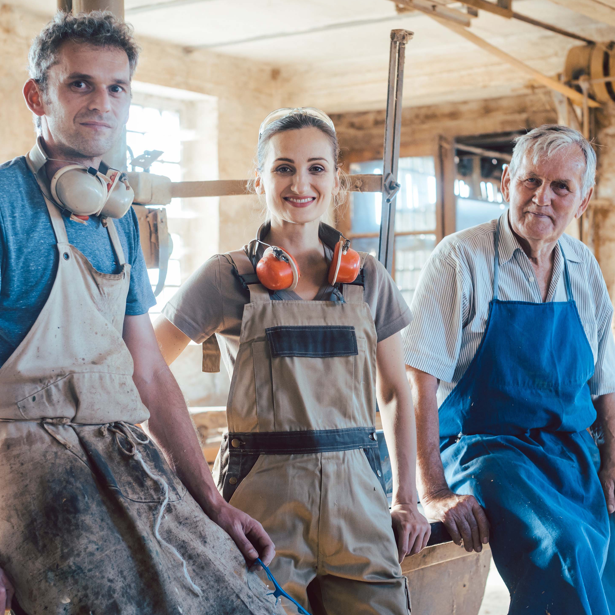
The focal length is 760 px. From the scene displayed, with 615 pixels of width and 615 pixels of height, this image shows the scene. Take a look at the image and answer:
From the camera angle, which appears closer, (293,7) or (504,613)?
(504,613)

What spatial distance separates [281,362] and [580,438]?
1.09 meters

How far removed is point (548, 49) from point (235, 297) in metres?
5.28

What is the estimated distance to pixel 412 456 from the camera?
6.98ft

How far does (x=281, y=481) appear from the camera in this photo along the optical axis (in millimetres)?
1847

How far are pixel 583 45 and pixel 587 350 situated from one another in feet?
14.6

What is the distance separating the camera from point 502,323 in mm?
2390

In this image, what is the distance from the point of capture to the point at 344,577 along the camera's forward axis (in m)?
1.83

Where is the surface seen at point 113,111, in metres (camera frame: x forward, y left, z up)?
(1.63, 0.42, 0.42)

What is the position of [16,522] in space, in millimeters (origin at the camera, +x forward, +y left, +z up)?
(1359, 526, -389)

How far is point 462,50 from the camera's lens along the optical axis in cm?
666

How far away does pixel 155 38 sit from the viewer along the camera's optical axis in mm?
6664

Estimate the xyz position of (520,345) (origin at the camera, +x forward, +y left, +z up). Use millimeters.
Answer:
(2378, -661, -119)

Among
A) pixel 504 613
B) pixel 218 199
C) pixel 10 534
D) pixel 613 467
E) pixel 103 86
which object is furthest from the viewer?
pixel 218 199

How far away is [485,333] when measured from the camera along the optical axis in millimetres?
2396

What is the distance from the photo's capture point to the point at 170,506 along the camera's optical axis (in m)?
1.53

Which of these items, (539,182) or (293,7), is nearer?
(539,182)

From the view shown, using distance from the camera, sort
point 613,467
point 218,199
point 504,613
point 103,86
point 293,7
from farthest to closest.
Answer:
point 218,199, point 293,7, point 504,613, point 613,467, point 103,86

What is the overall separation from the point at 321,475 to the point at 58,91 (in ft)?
3.49

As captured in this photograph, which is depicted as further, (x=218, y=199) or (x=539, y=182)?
(x=218, y=199)

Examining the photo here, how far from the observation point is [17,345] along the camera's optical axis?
1.50m

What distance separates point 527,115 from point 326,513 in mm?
5605

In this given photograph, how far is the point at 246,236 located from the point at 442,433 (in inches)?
199
